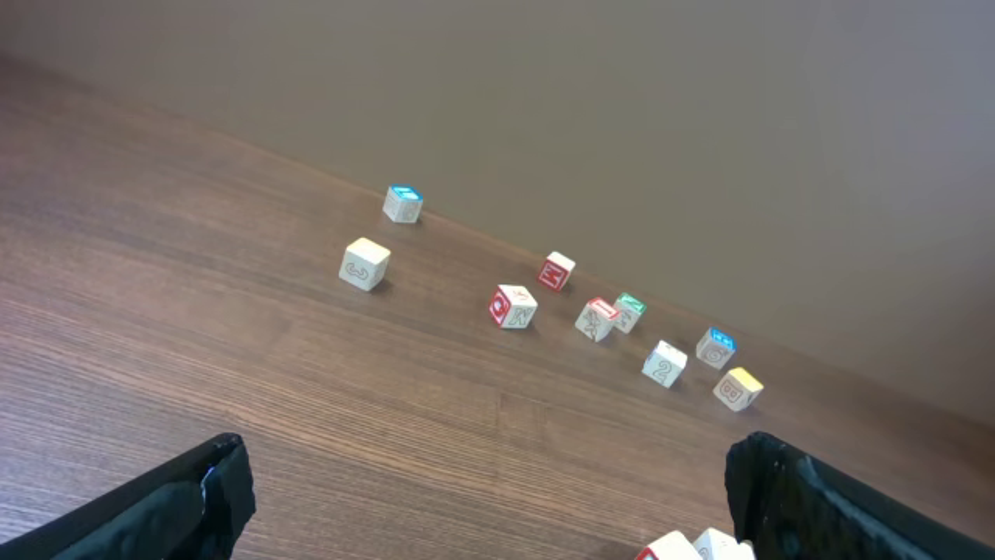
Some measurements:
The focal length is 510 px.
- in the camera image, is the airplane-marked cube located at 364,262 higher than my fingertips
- yes
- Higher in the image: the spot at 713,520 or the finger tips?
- the finger tips
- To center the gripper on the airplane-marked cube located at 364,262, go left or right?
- left
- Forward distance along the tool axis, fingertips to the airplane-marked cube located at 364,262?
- 315 mm
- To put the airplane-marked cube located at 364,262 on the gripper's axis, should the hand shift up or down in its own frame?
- down
